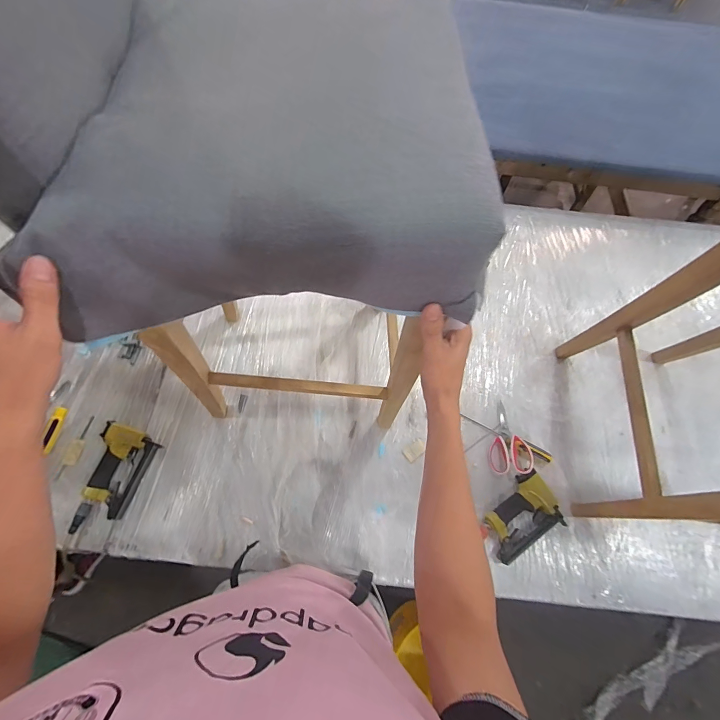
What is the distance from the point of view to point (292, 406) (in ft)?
3.001

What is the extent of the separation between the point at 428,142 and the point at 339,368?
2.298ft

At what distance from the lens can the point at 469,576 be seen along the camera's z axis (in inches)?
14.21

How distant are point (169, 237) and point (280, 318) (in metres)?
0.739

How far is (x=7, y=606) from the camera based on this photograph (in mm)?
296

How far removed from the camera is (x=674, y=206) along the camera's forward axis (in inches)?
80.96

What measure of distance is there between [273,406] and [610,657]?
1.371 meters

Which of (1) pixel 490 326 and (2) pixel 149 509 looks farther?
(1) pixel 490 326

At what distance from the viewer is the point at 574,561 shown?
31.81 inches

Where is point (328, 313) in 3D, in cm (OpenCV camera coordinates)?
(-9.2, -13.4, 101.9)

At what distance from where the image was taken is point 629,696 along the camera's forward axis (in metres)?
1.166

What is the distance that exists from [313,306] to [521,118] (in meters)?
1.038

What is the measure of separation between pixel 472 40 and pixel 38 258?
5.021 ft

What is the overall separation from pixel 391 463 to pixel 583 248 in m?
0.989

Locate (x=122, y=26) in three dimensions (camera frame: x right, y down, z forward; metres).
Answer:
(-0.238, -0.334, 0.354)

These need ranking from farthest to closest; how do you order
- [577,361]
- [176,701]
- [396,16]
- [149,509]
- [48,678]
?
1. [577,361]
2. [149,509]
3. [396,16]
4. [48,678]
5. [176,701]

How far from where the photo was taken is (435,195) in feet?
0.942

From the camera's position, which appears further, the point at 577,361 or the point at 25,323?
the point at 577,361

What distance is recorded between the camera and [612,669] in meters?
1.154

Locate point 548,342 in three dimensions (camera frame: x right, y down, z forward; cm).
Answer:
(54.5, -5.0, 102.2)

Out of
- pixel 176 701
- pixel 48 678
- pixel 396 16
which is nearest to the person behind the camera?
pixel 176 701

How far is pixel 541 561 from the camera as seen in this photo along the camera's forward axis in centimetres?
80.4

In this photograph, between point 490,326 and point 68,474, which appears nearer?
point 68,474
